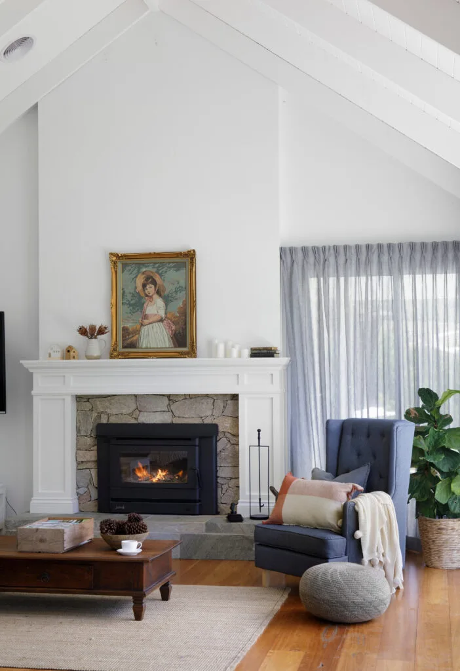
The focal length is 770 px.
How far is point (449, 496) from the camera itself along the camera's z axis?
5.34 metres

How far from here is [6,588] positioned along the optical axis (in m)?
4.27

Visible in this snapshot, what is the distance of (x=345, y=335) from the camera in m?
6.44

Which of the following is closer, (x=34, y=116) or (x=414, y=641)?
(x=414, y=641)

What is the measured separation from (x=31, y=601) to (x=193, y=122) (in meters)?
4.01

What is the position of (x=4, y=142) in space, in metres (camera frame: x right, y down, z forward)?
(-2.03, -1.73, 6.95)

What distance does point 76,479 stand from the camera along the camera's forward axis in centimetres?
652

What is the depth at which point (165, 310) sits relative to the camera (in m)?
6.47

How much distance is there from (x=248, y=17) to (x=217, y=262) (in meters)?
1.90

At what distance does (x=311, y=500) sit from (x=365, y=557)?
1.51 ft

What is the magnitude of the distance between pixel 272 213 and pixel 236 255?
46 centimetres

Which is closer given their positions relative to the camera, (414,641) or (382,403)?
(414,641)

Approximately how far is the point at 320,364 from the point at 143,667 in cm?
346

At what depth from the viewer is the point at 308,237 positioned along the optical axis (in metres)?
6.61

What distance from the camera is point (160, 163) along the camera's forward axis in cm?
659

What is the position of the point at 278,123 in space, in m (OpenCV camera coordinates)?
(0.40, -1.76, 6.43)

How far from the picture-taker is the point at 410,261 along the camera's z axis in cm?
636

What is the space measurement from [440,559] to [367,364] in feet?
5.56

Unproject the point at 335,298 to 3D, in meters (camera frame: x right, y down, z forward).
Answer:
(0.88, -0.31, 6.46)

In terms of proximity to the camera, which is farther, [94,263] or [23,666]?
[94,263]

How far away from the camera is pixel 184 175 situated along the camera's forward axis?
6.55m
